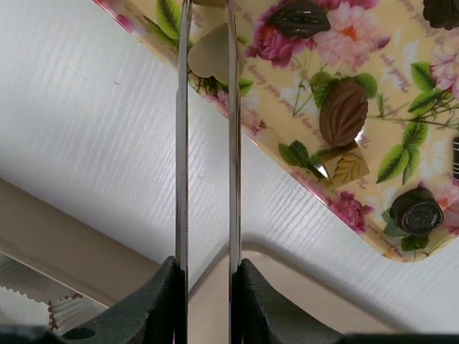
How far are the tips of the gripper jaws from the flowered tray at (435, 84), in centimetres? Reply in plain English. The fingertips are 15.9cm from the flowered tray.
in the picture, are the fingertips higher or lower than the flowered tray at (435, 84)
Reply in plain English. The fingertips are lower in the picture.
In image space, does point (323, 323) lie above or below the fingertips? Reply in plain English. In the photo, point (323, 323) is below the fingertips.
